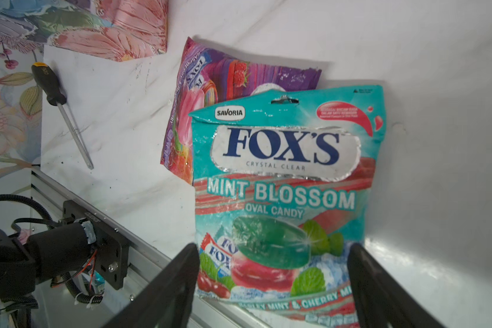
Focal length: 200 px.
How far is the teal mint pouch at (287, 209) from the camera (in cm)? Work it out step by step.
Physical size ≈ 11.5 cm
Opposite edges: (195, 213), (367, 206)
Size in the image = sqrt((367 - 195)^2 + (213 - 206)^2) = 172 px
Depth = focal length * physical size / size in the image = 200 * 11.5 / 172 = 13.4 cm
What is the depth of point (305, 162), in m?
0.118
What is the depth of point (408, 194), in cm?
12.6
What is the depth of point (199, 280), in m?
0.144
